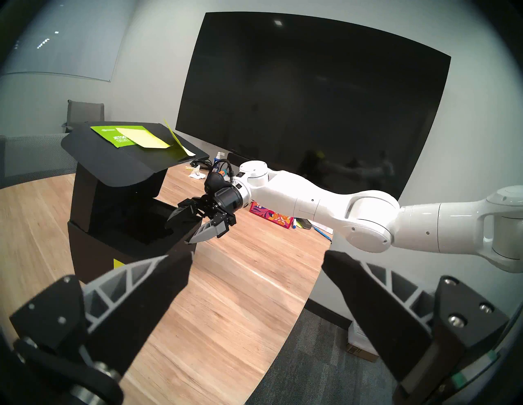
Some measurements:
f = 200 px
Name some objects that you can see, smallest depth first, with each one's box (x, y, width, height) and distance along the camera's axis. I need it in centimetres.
green packet: [90, 125, 57, 23], 28.3 cm
yellow sticky note: [116, 127, 54, 21], 33.3 cm
black box: [62, 122, 146, 161], 42.9 cm
large black television: [176, 12, 274, 186], 103.5 cm
gray mesh chair: [61, 100, 44, 33], 178.7 cm

